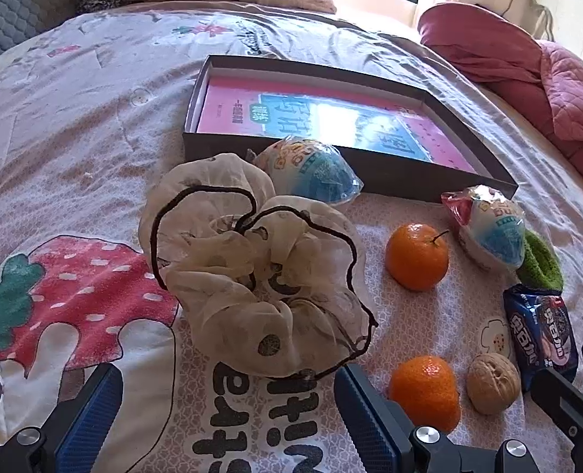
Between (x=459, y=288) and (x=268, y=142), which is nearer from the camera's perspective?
(x=459, y=288)

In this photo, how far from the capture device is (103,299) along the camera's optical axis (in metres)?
0.14

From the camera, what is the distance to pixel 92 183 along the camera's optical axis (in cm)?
20.4

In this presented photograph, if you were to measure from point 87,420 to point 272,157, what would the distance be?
15.6 centimetres

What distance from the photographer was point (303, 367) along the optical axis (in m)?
0.13

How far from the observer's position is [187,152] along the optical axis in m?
0.22

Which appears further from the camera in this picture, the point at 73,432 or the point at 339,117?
the point at 339,117

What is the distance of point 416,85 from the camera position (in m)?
0.54

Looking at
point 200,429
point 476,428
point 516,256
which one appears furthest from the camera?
point 516,256

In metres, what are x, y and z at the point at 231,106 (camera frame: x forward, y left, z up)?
(0.318, 0.056, 0.133)

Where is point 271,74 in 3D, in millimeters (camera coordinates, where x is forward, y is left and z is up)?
(388, 17, 207)

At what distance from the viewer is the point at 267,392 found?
0.13 meters

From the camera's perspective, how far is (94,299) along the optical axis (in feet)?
0.45

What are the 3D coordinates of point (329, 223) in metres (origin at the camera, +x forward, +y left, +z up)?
(0.145, -0.017, 0.006)

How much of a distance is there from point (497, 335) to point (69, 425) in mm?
224

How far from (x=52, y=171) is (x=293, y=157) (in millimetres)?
186

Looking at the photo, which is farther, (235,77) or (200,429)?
(235,77)

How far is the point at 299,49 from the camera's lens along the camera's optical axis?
53.1 centimetres

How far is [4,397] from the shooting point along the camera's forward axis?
0.308ft

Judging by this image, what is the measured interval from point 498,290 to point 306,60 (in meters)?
0.45

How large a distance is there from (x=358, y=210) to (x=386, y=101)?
0.27 meters

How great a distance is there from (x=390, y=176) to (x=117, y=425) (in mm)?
237

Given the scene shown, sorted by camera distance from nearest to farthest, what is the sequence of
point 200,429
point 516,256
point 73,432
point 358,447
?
1. point 73,432
2. point 358,447
3. point 200,429
4. point 516,256
